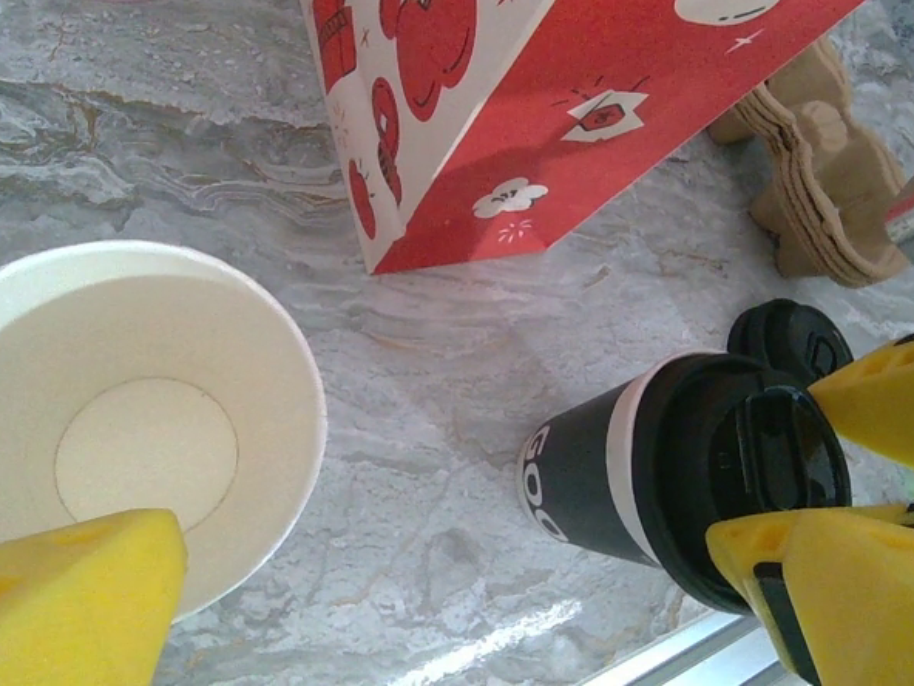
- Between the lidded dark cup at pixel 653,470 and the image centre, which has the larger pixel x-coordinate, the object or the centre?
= the object
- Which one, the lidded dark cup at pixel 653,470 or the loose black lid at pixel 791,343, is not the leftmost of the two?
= the loose black lid
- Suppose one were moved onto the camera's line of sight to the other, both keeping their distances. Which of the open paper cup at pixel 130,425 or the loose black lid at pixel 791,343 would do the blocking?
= the open paper cup
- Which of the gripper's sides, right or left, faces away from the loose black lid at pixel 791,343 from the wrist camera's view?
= left
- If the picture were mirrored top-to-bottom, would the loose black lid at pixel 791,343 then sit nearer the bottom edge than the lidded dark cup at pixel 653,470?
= yes
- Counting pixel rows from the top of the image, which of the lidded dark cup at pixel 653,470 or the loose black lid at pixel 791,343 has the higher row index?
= the lidded dark cup
